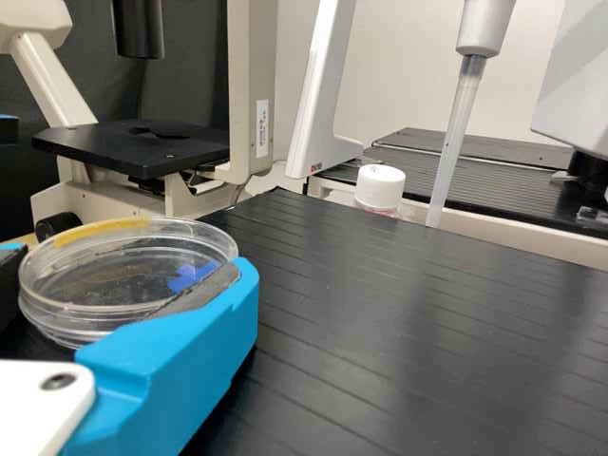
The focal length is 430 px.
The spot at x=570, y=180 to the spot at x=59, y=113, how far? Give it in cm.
59.1 centimeters.
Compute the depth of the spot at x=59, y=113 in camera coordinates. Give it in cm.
49.0 centimeters.
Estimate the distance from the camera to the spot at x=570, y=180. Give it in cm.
49.8 centimeters.
